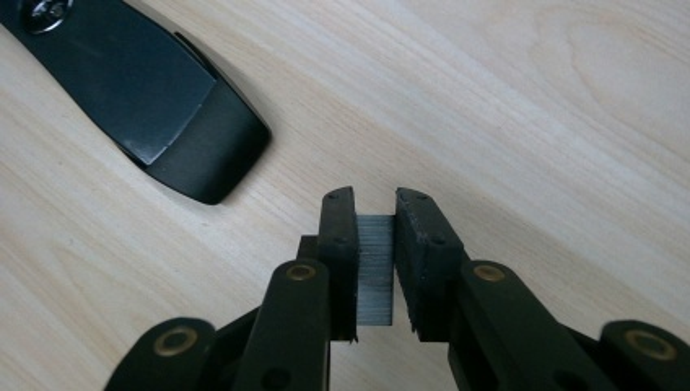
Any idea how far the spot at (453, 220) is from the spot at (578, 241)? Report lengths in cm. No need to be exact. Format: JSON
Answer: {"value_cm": 4}
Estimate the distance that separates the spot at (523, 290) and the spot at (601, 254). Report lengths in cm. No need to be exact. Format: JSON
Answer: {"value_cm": 8}
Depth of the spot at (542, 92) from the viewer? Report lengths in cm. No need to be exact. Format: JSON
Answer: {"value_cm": 13}
